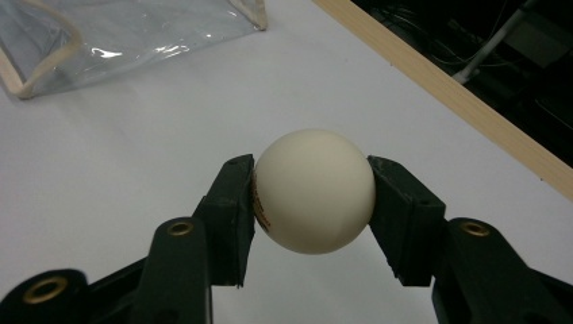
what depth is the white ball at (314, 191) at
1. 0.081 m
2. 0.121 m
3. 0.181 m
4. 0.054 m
1
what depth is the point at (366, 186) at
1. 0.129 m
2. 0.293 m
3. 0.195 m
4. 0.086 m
4
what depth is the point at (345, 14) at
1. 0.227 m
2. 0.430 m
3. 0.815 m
2
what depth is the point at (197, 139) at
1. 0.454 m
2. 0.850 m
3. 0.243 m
3
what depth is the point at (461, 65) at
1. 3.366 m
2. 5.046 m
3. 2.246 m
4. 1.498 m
4
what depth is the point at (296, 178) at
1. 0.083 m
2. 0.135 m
1
